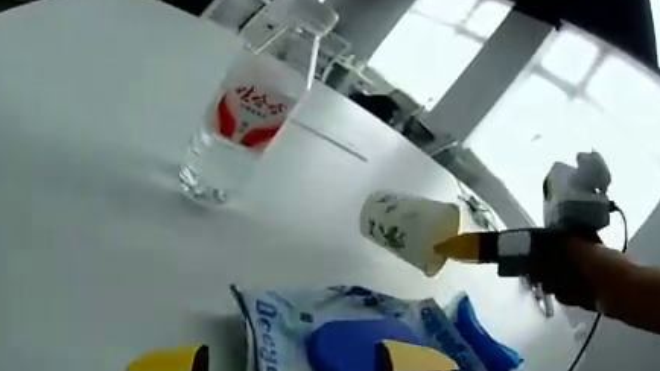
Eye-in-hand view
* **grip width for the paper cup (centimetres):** 5.5
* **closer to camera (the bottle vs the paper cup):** bottle
